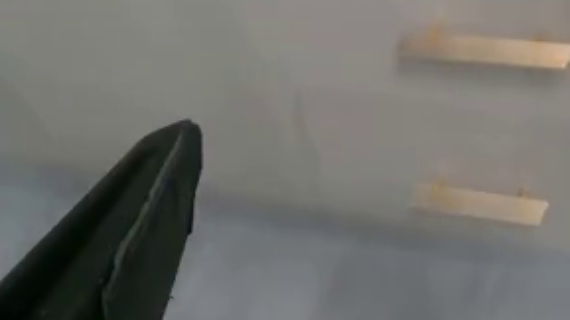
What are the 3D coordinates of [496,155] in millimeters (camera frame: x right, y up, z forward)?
(232, 5, 681)

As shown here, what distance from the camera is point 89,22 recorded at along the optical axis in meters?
0.745

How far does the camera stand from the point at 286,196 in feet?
2.998

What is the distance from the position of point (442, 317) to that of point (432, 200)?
0.145 meters

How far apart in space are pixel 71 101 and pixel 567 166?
2.072ft

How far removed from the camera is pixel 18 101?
953 millimetres

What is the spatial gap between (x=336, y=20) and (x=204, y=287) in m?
0.449

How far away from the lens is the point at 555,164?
66.1 cm

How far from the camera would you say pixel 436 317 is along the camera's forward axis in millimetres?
783

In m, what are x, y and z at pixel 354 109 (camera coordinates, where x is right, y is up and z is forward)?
(0.077, 0.055, 0.704)

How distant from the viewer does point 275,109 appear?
0.754m

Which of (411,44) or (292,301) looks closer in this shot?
(411,44)

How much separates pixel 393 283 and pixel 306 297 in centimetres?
11.5

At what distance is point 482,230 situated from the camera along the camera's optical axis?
2.648ft

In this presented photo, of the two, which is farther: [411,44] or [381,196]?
[381,196]

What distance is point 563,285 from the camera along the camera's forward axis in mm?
756

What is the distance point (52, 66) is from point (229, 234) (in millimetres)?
314

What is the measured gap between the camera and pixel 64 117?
3.100 ft

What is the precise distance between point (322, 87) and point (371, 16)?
12.5 centimetres

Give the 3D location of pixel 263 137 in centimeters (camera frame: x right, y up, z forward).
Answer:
(-2.3, 2.8, 80.9)
